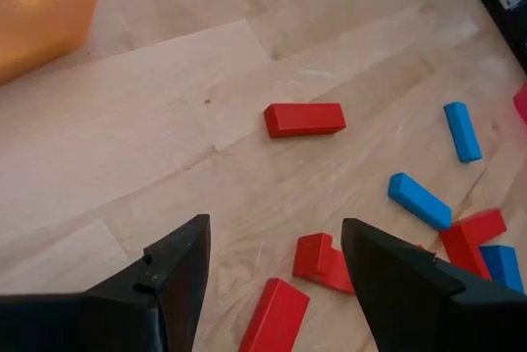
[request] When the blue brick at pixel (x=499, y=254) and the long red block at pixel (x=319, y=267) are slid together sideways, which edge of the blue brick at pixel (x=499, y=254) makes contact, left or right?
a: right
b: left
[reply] b
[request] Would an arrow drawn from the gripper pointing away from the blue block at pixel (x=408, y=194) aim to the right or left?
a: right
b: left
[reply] b
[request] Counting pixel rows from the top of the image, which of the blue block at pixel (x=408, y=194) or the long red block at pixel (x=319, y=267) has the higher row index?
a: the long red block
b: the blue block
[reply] a
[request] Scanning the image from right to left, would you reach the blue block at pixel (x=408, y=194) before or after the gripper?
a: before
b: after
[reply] a
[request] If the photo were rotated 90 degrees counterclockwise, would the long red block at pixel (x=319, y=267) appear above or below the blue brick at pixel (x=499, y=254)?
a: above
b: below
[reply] b
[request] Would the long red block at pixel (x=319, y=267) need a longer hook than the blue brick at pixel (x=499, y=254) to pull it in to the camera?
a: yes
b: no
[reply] b
